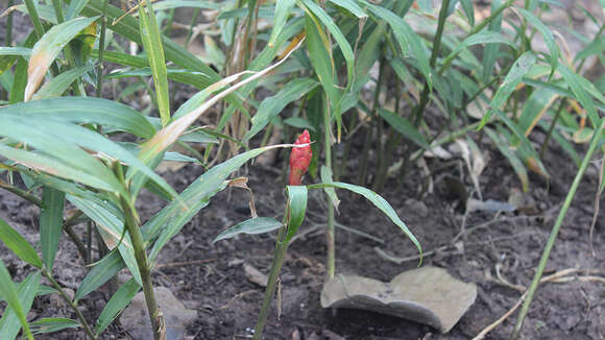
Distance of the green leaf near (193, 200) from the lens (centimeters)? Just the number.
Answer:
79.9
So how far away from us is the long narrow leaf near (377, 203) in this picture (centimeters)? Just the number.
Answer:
81.3
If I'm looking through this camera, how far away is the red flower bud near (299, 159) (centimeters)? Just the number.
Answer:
86.4
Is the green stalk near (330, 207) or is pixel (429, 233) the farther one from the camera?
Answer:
pixel (429, 233)
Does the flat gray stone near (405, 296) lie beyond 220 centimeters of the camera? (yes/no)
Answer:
no
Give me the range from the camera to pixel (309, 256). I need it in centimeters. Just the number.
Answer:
126.7
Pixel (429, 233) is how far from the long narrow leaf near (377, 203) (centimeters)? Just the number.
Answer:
54.6
